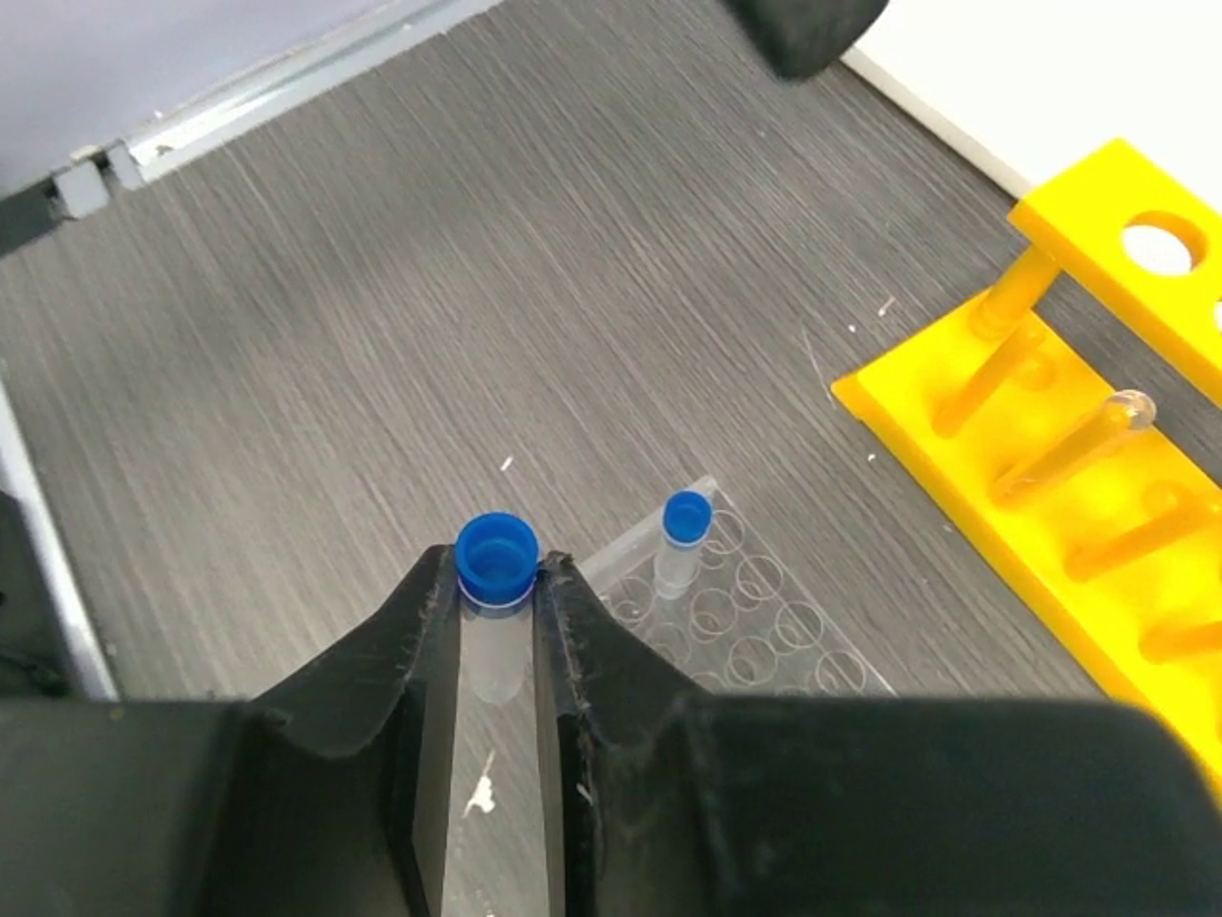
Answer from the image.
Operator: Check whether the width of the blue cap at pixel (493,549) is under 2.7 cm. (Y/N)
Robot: Y
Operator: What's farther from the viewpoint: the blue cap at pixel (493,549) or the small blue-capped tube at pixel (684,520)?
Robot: small blue-capped tube
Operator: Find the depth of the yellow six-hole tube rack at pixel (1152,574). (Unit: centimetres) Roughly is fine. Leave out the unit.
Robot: 27
